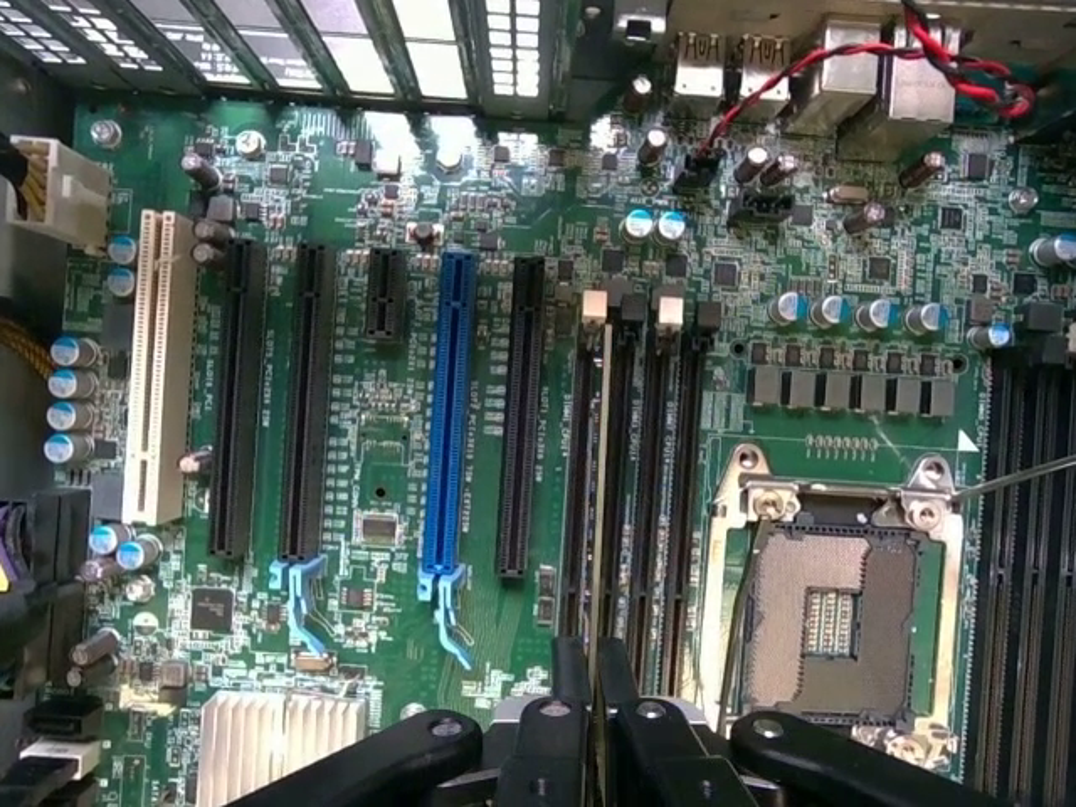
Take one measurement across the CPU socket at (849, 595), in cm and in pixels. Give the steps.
Physical span ≈ 7.9 cm
Endpoints: (704, 574), (959, 612)
Span in pixels = √((959 − 704)² + (612 − 574)²) = 258 px
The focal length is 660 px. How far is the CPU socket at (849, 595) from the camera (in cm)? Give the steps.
Depth = focal length × physical span ÷ span in pixels = 660 × 7.9 ÷ 258 = 20.2 cm
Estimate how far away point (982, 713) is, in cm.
19.5
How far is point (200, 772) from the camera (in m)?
0.188
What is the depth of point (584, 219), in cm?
19.6
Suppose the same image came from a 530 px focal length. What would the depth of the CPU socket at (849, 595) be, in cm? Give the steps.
Depth = focal length × physical span ÷ span in pixels = 530 × 7.9 ÷ 258 = 16.2 cm
